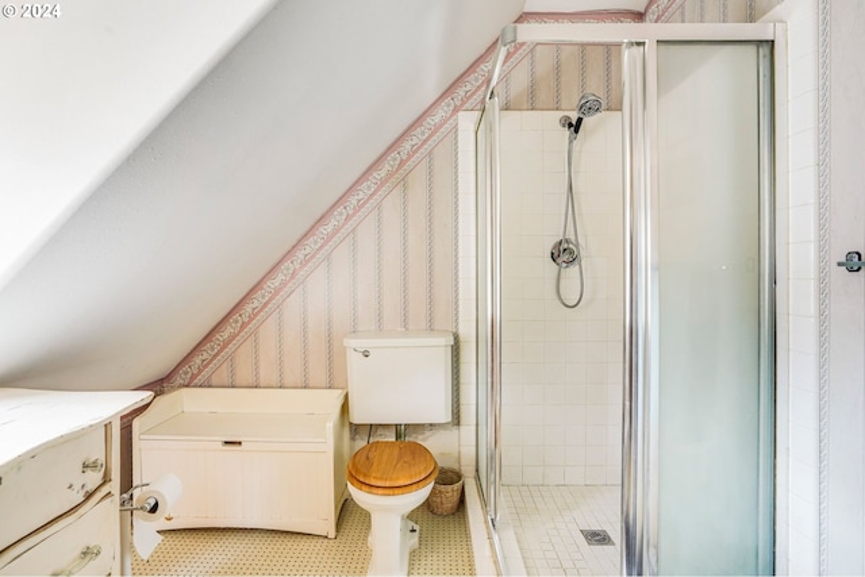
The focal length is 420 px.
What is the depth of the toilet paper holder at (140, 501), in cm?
103.0
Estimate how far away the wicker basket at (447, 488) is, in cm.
199.7
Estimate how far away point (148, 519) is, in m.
1.078
